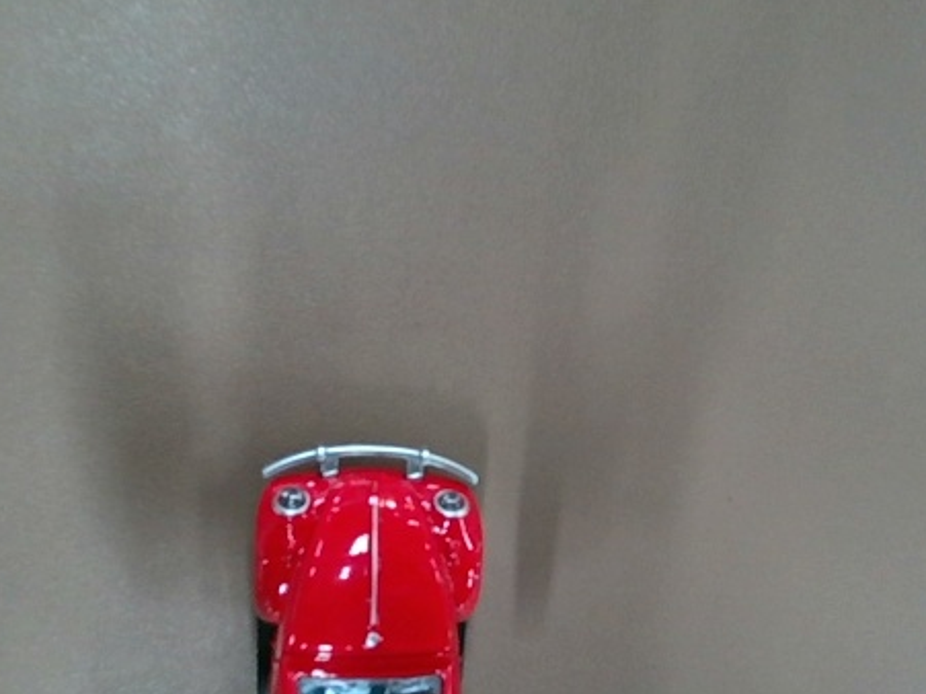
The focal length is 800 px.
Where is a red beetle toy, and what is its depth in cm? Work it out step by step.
Pixel: (370, 547)
Edge pixels: (261, 687), (458, 690)
Apparent size = sqrt((458 - 261)^2 + (690 - 687)^2) = 197 px
True size ≈ 3.7 cm
Distance from the camera = focal length * true size / apparent size = 800 * 3.7 / 197 = 15.0 cm
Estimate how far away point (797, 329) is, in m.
0.177
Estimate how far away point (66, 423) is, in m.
0.155
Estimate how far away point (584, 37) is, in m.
0.156
